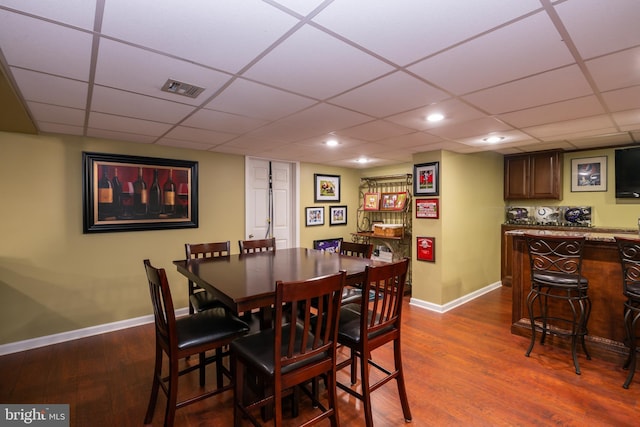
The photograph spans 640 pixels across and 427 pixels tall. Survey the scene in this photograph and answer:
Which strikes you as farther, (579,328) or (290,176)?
(290,176)

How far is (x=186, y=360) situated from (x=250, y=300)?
1.81 meters

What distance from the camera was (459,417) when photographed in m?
2.09

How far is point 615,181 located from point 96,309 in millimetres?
6892

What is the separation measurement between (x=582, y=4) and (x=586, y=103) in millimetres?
1499

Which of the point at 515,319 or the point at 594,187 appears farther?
the point at 594,187

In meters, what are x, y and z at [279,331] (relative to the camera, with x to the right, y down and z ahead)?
(-0.19, 0.57, 1.50)

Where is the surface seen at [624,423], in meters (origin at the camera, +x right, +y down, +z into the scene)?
(1.99, 1.37, 2.03)

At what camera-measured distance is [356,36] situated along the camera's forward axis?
54.8 inches

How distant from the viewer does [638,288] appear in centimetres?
243

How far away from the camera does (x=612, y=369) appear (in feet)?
8.82

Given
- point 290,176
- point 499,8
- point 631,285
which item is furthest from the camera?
point 290,176

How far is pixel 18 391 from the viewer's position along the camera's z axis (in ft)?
7.84

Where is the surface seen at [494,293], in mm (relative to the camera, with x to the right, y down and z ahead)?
(2814, 1290, 5012)

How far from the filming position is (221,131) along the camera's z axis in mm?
3113

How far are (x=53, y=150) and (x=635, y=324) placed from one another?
18.8ft

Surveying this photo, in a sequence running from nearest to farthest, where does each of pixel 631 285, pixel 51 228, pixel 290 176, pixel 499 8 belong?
pixel 499 8
pixel 631 285
pixel 51 228
pixel 290 176

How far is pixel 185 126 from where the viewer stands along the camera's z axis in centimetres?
292

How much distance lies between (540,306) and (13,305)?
17.7ft

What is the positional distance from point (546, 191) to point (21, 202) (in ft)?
22.2

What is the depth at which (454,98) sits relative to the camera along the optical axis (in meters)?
2.19

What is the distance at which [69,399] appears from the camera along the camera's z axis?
2297 millimetres
